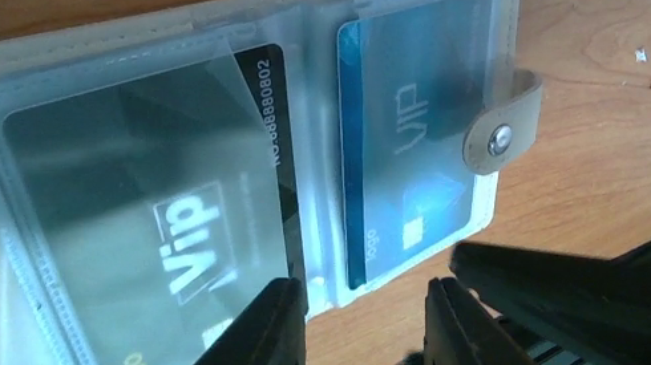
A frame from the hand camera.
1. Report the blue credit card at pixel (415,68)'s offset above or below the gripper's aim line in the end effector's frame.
0.025 m up
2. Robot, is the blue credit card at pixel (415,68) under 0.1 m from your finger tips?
yes
